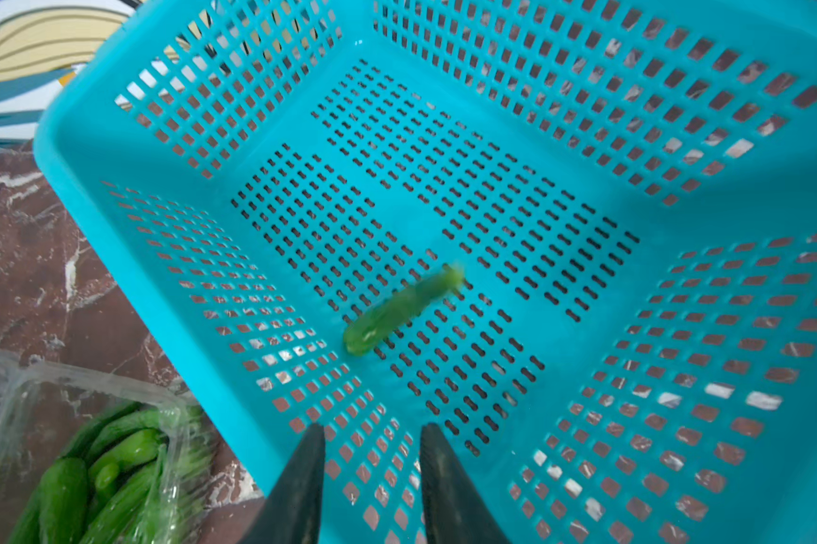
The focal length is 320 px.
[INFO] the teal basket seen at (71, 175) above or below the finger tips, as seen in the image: above
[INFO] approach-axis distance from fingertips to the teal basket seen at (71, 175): 10.3 cm
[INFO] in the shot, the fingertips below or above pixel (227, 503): above
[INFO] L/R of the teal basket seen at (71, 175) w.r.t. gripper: left
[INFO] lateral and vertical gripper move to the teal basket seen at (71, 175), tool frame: 15.8 cm to the left / 4.9 cm up
